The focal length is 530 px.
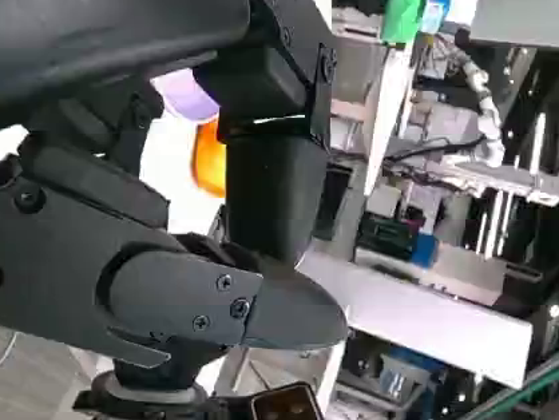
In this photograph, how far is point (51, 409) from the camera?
5.760 feet

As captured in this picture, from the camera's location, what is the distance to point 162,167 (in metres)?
0.400

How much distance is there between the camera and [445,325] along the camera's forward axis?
2838 millimetres

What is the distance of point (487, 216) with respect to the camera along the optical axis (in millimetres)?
5025

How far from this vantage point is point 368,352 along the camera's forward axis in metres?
4.807

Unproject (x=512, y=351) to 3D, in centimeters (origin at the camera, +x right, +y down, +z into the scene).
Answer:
(118.1, 71.6, 275.3)

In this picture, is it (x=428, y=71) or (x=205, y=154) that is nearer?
(x=205, y=154)

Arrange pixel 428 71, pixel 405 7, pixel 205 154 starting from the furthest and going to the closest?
pixel 428 71, pixel 405 7, pixel 205 154

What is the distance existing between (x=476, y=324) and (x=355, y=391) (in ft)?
7.672

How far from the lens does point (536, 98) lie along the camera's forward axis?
4934 mm

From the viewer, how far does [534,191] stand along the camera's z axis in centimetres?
234.9

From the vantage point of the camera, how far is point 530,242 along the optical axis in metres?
4.941

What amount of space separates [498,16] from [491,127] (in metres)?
0.998

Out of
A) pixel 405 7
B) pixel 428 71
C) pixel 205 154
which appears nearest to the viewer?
pixel 205 154

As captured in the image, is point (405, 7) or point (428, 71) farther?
point (428, 71)

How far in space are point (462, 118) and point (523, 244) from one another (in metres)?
2.253

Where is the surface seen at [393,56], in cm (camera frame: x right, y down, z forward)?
(25.2, -34.0, 115.5)

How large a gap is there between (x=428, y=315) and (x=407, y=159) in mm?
919

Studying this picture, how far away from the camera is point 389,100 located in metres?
1.385

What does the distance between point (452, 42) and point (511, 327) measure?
1.507 metres

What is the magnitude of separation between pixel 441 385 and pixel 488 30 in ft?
14.965

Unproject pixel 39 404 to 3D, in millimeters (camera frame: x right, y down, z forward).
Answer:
(-766, 623, 1678)
